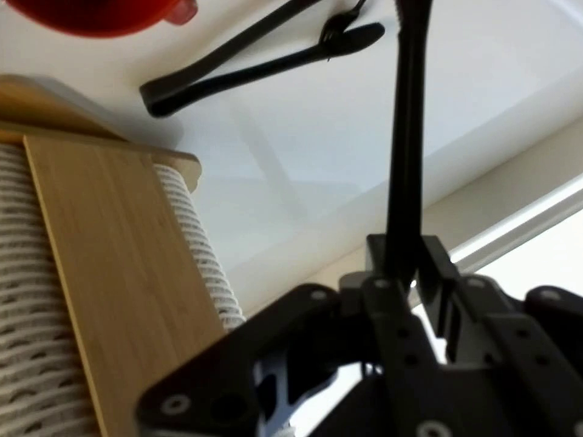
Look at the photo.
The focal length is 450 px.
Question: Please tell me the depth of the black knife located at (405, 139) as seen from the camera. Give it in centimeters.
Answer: Roughly 15.7 cm.

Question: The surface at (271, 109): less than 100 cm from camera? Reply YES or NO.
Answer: YES.

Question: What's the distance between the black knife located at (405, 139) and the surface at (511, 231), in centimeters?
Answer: Roughly 95.6 cm.

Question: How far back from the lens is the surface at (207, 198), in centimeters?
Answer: Roughly 57.0 cm.

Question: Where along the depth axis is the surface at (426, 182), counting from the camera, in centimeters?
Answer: Roughly 86.4 cm.

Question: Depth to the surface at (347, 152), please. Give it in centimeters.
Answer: Roughly 63.3 cm.

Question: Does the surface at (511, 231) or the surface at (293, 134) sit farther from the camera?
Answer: The surface at (511, 231).

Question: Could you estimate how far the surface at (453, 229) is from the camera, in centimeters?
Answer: Roughly 95.8 cm.

